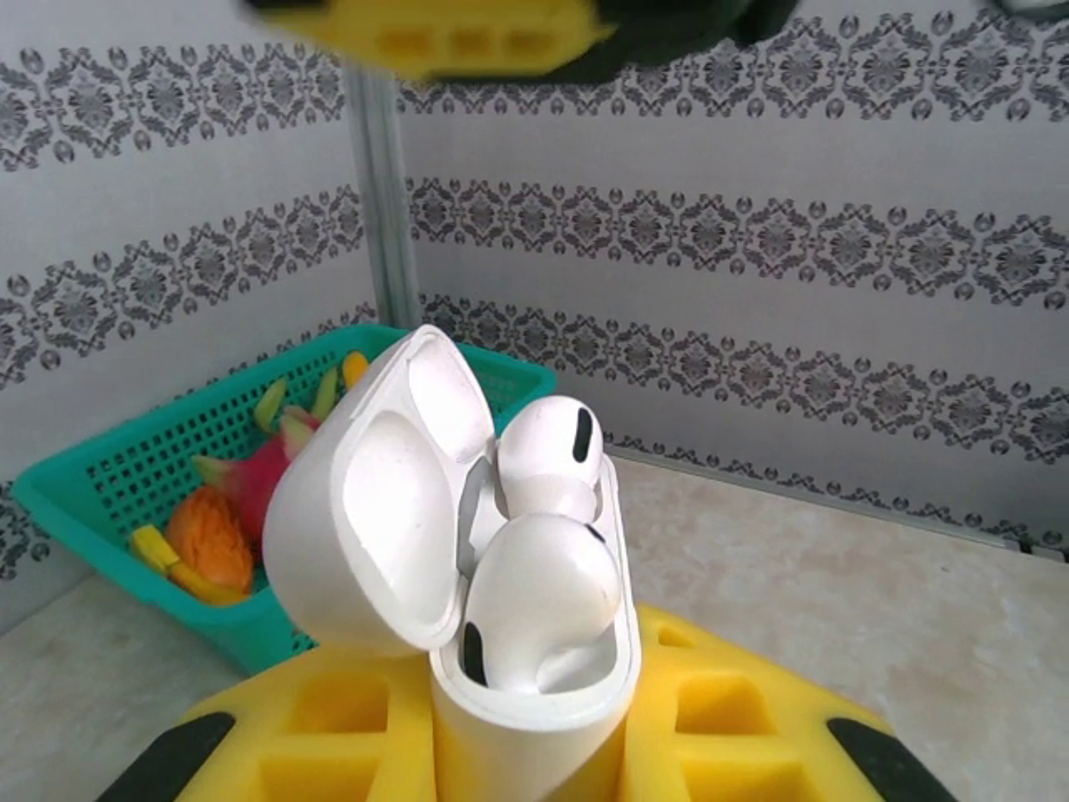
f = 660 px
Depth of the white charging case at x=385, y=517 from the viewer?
The depth is 0.063 meters.
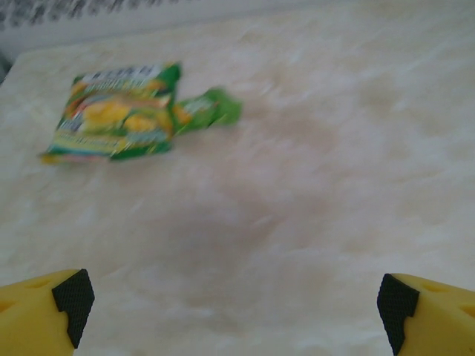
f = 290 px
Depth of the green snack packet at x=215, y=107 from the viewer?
The depth is 0.311 meters.
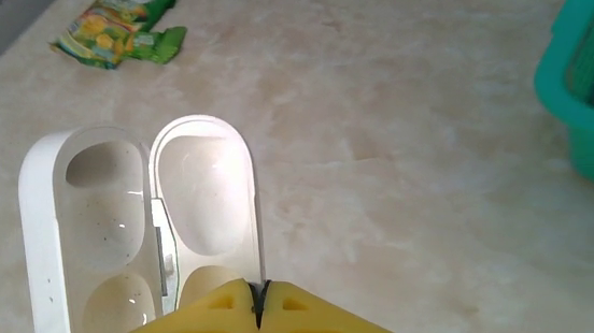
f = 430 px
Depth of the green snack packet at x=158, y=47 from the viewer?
The depth is 0.523 meters.
